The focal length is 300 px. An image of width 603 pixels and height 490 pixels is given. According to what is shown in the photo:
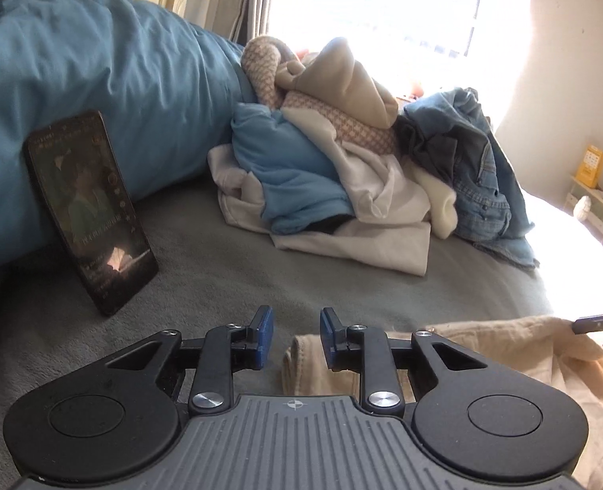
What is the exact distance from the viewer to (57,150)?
155 mm

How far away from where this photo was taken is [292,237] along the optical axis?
0.33 m

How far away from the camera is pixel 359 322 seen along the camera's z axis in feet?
0.85

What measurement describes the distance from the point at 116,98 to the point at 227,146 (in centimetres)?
18.6

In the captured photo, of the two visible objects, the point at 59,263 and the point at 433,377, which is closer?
the point at 433,377

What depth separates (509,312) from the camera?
12.03 inches

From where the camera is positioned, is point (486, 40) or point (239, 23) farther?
point (486, 40)

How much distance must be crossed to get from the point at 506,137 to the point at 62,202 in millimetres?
1991

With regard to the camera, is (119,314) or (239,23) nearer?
(119,314)

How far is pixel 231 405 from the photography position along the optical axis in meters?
0.06

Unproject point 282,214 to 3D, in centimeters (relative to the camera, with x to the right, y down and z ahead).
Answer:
(-2.1, -3.4, 32.8)

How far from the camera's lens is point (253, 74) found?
0.45m

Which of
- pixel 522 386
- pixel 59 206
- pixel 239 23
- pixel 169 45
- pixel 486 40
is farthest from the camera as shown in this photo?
pixel 486 40

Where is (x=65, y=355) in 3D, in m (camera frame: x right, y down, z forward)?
(-0.179, 0.085, 0.162)

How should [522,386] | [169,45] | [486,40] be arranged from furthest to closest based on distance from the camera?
1. [486,40]
2. [169,45]
3. [522,386]

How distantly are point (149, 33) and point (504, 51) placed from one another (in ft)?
6.85

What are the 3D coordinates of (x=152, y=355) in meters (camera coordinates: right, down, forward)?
(-0.048, 0.036, 0.083)

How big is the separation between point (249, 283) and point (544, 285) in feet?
1.56

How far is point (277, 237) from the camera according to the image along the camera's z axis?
33.5 cm

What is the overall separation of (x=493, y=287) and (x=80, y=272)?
18.36 inches

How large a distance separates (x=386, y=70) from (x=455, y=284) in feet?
7.17

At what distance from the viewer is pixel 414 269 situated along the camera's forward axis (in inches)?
13.20

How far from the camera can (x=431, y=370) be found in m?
0.07
